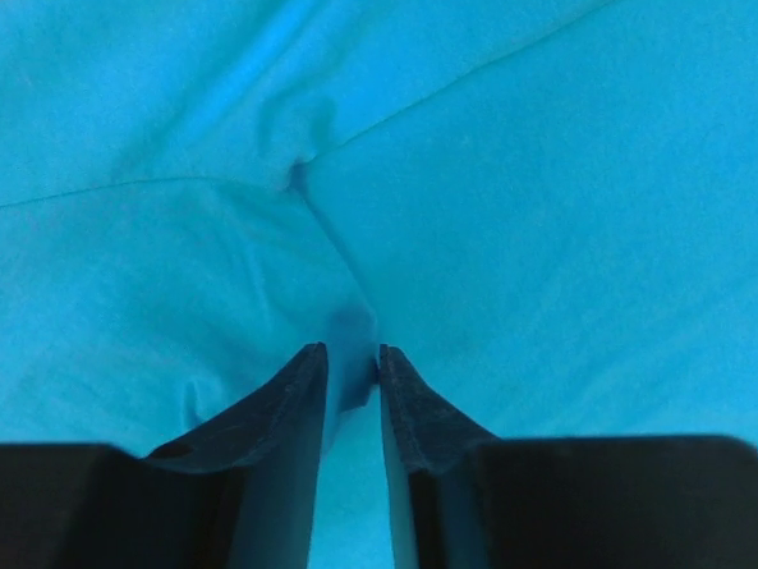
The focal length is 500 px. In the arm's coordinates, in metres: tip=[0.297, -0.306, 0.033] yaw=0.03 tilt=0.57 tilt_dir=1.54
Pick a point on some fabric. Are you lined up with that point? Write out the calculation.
Fabric: at (534, 206)
Spot straight below the gripper: (352, 335)
Gap right in the image: about 0.055 m
Gap up in the image: about 0.041 m
Image right, in the arm's axes = (cos(yaw), sin(yaw)) = (cos(0.03), sin(0.03)) = (1.000, 0.030)
Image up, in the arm's axes = (-sin(yaw), cos(yaw)) = (-0.030, 1.000)
Move = gap right * image right + gap up * image up = 0.055 * (1.000, 0.030) + 0.041 * (-0.030, 1.000) = (0.054, 0.043) m
Goal = tip + move = (0.297, -0.306) + (0.054, 0.043) = (0.351, -0.263) m
Distance to move = sqrt(0.054^2 + 0.043^2) = 0.069 m
Lined up (within 0.02 m)? 0.069 >= 0.02, so no
